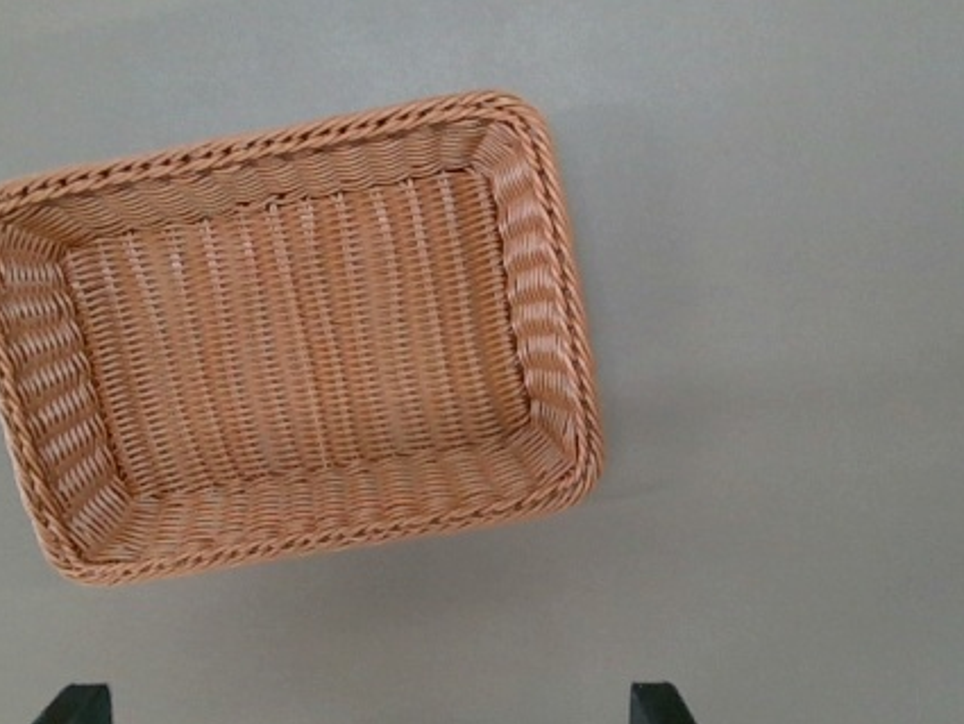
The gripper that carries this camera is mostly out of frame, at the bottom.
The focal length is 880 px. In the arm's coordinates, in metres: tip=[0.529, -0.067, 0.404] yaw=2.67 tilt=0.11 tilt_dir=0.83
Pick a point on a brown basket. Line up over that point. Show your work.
Brown basket: at (298, 339)
Spot straight below the gripper: (431, 346)
Gap right in the picture ~ -0.085 m
Gap up in the picture ~ 0.006 m
Picture right, in the arm's axes = (cos(yaw), sin(yaw)) = (cos(2.67), sin(2.67)) = (-0.891, 0.454)
Picture up, in the arm's axes = (-sin(yaw), cos(yaw)) = (-0.454, -0.891)
Move = gap right * picture right + gap up * picture up = -0.085 * (-0.891, 0.454) + 0.006 * (-0.454, -0.891) = (0.073, -0.044) m
New position = tip + move = (0.529, -0.067) + (0.073, -0.044) = (0.602, -0.111) m
Distance to move = sqrt(0.073**2 + (-0.044)**2) = 0.085 m
Lined up to begin with (within 0.02 m)? 0.085 >= 0.02, so no
